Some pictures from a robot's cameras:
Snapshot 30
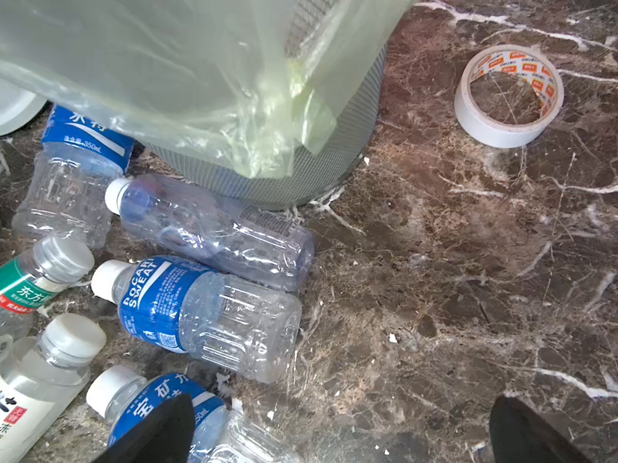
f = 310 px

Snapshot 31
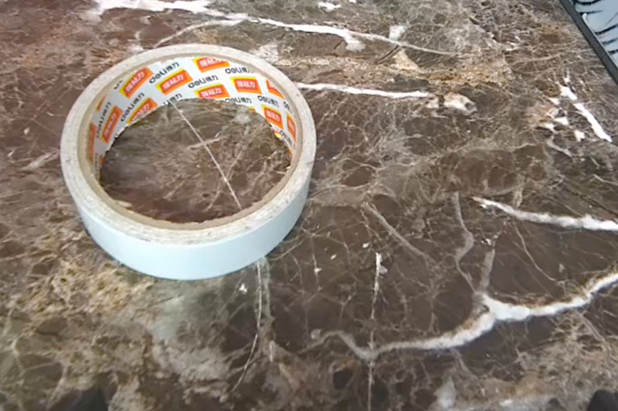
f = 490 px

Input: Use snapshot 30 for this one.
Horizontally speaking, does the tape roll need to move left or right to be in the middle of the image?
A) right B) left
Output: B
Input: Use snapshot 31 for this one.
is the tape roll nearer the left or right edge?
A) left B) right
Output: A
